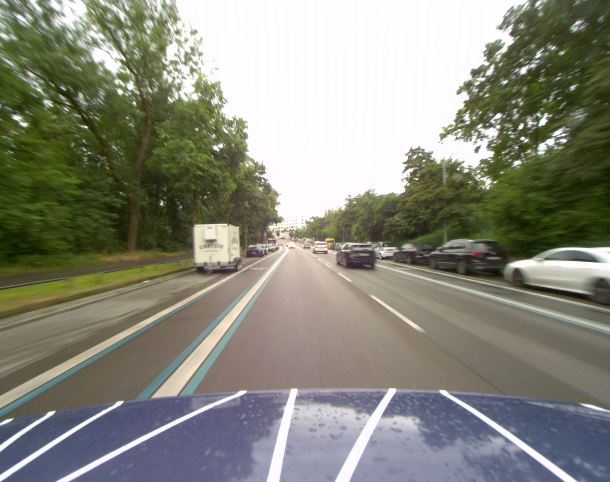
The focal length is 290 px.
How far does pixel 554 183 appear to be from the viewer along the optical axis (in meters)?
13.8

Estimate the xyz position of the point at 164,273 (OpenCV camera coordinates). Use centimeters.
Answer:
(-673, 156, 1360)

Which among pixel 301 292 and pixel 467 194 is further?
pixel 467 194

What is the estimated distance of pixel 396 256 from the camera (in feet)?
73.9

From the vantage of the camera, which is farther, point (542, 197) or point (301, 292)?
point (542, 197)

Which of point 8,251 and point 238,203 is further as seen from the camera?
point 238,203

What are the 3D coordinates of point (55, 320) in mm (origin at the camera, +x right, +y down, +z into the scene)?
(-5810, 1847, 6503)

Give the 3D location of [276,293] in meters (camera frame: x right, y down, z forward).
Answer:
(-0.96, 1.71, 9.33)

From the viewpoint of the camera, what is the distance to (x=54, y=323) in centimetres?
630

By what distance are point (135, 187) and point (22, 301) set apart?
17503 millimetres

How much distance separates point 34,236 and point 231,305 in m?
11.0

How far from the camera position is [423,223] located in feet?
110

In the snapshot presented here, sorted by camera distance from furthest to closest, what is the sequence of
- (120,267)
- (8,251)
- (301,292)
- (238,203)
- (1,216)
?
(238,203)
(120,267)
(8,251)
(1,216)
(301,292)

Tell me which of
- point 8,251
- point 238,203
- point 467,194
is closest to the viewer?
point 8,251

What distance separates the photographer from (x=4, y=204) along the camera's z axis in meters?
11.2

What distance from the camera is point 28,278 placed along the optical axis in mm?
11695

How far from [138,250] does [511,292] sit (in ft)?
81.9

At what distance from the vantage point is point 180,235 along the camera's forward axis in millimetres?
31452

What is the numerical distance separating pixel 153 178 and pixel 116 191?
350 cm

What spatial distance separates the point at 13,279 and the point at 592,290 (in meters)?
19.0

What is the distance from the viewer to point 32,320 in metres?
6.24

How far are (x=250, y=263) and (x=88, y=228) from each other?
10639 millimetres

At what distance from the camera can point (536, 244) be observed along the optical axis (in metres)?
14.5
